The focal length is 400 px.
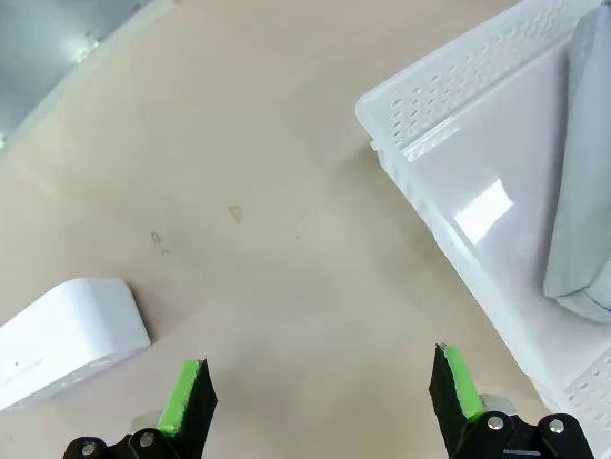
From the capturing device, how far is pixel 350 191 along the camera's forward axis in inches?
9.90

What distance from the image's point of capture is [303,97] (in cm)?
26.7

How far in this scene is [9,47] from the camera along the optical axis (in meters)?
1.359

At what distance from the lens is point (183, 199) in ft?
0.877

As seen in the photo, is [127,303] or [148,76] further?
[148,76]

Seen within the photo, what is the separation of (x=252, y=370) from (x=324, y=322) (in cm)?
5.6

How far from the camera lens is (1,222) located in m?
0.294

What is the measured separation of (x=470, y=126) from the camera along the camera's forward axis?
24.5 centimetres

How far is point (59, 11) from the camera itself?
4.509ft

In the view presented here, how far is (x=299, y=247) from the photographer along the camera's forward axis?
250 mm

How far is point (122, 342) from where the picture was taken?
0.697 feet

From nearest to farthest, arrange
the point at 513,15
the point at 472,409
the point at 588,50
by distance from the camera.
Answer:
1. the point at 472,409
2. the point at 513,15
3. the point at 588,50

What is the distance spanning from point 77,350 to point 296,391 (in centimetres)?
13.3

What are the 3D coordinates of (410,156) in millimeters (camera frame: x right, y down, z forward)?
(67, -47, 247)

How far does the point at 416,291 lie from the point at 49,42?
6.099 feet

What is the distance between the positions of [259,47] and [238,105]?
51 millimetres

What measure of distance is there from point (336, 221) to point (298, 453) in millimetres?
150

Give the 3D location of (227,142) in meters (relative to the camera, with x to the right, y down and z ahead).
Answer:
(-0.054, -0.060, 0.270)

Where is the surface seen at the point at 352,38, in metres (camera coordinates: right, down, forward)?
(0.035, -0.140, 0.270)

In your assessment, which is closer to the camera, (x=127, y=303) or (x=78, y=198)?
(x=127, y=303)

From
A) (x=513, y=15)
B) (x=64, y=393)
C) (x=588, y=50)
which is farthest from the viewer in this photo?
(x=64, y=393)

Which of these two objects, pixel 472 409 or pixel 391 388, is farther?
pixel 391 388

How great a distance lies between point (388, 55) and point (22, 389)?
32.8 centimetres
